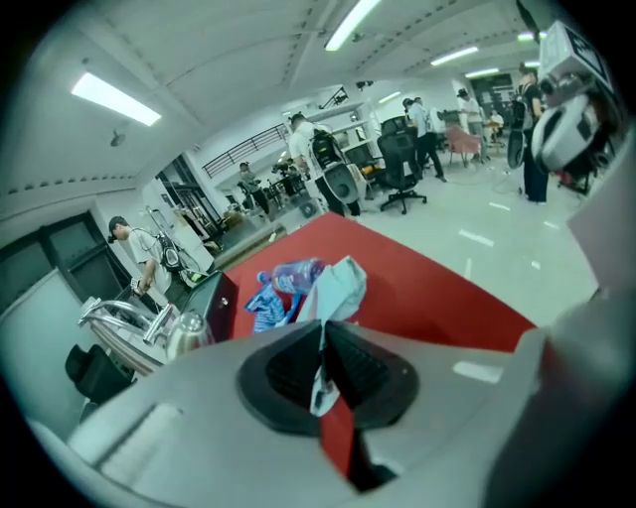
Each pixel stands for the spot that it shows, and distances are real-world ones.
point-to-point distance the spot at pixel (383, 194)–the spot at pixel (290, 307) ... 2.77m
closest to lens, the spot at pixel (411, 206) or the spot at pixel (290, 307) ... the spot at pixel (290, 307)
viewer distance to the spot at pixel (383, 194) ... 2.53m
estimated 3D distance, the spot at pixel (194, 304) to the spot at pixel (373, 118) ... 4.37m
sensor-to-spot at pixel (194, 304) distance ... 0.32m
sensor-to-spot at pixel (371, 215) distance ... 2.10m
